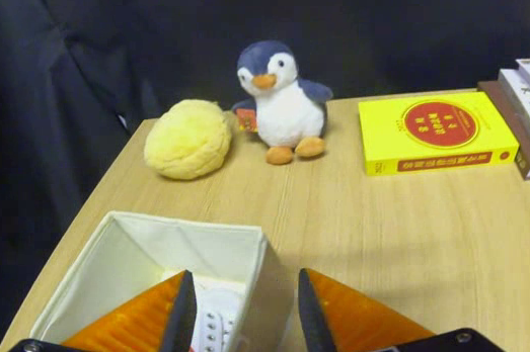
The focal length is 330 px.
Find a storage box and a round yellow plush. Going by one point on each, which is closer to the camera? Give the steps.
Storage box: at (148, 259), depth ≈ 40.2 cm
Round yellow plush: at (188, 140), depth ≈ 58.5 cm
Depths: 40.2 < 58.5
Closer: storage box
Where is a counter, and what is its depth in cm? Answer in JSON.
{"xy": [472, 249], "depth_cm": 33.5}
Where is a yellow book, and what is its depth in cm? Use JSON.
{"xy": [437, 133], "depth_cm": 48.2}
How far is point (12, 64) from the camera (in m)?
0.89
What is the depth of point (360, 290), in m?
0.35
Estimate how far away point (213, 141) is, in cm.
59.6
